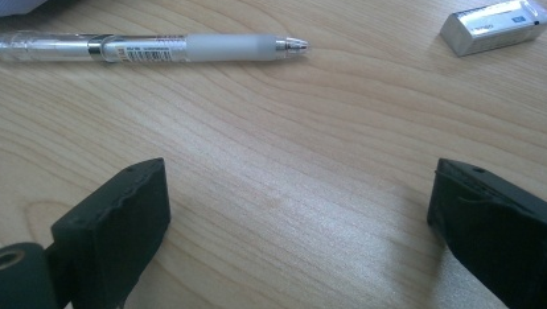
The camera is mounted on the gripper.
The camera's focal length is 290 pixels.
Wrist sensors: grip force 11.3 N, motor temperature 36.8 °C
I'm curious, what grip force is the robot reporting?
11.3 N
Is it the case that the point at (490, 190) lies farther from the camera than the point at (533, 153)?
nope
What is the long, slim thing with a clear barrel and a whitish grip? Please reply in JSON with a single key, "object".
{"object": "pen"}
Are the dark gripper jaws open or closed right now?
Open
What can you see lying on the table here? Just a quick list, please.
A pen and a small silver-and-white block, possibly an eraser
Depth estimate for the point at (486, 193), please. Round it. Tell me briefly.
Approximately 7 cm.
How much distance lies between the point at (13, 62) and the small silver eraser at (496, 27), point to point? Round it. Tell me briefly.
Roughly 22 cm in a straight line.
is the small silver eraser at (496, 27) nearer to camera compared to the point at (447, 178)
nope
